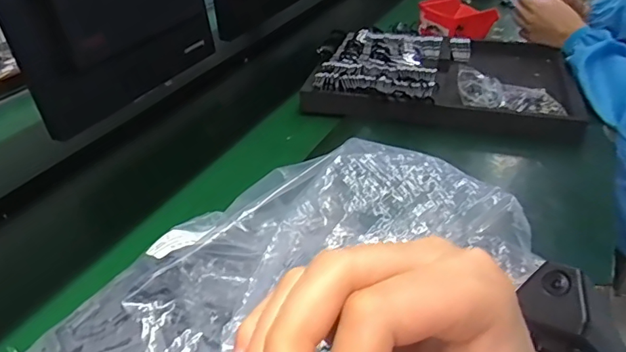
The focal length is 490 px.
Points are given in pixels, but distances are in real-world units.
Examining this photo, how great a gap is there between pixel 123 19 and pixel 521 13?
0.669 meters

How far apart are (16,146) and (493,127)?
858 mm

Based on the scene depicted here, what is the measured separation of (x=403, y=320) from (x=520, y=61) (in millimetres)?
908

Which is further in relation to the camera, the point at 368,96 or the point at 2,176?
the point at 2,176

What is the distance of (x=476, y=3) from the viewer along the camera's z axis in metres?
1.249

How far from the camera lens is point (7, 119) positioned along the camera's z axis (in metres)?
0.906

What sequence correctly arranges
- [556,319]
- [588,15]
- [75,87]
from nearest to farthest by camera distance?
[556,319], [75,87], [588,15]

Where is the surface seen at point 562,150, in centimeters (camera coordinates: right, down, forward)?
(36.5, -3.8, 71.6)

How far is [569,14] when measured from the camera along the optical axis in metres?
0.761

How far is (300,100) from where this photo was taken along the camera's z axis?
0.785 m

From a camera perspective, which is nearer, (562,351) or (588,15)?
(562,351)

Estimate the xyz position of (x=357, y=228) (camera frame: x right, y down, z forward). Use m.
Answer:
(0.029, 0.034, 0.313)

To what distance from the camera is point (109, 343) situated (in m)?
0.388

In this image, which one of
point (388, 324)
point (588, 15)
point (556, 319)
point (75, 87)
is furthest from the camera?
point (588, 15)

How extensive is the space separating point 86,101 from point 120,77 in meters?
0.073

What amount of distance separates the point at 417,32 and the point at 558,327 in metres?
0.799

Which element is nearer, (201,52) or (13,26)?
(13,26)

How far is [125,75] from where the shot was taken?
2.451ft

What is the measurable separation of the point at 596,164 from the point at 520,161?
0.122 metres

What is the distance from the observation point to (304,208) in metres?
0.332

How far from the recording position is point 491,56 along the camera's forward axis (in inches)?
35.66

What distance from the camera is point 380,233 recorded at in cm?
31.2

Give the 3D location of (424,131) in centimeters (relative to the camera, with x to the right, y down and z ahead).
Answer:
(16.7, -6.6, 73.2)
